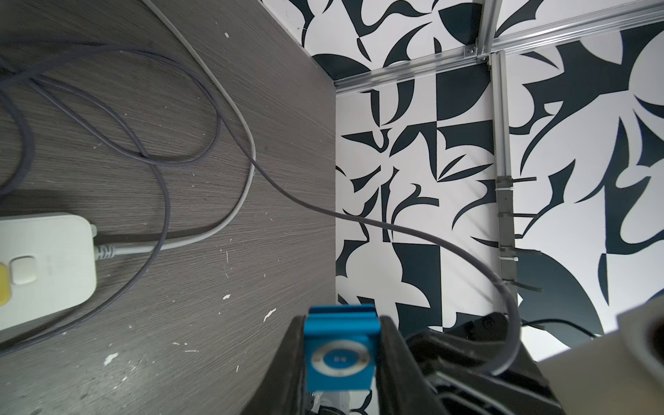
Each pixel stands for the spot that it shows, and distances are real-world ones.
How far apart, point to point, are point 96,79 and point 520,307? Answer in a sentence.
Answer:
The distance is about 842 mm.
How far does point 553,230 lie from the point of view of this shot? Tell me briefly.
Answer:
534 mm.
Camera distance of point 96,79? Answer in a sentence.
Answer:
I'd estimate 233 mm.
